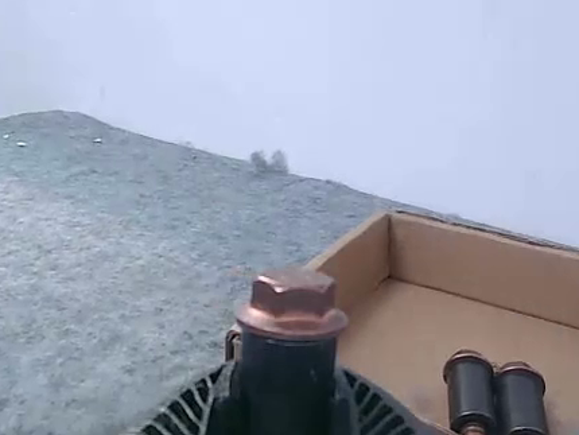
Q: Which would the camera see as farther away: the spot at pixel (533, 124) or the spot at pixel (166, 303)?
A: The spot at pixel (533, 124)
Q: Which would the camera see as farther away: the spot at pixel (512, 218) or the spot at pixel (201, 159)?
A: The spot at pixel (201, 159)
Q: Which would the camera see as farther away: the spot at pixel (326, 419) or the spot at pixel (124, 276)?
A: The spot at pixel (124, 276)
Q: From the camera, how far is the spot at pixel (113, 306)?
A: 0.338 m
